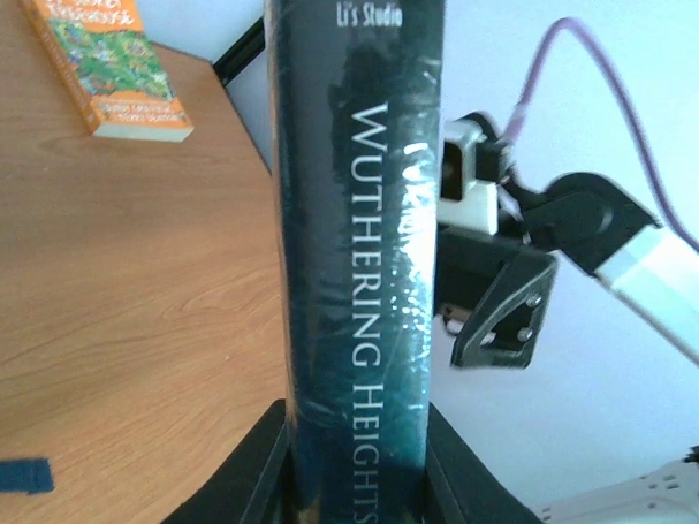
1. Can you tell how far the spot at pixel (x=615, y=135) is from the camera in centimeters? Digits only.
60
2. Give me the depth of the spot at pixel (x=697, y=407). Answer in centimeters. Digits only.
60
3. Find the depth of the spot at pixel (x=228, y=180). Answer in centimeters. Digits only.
63
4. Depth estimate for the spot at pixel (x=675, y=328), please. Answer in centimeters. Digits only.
30
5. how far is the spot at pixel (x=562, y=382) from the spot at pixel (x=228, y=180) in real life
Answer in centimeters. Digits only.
57
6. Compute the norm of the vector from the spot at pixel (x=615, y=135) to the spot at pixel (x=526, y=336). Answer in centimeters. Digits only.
48
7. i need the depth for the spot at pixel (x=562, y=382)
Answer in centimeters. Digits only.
66
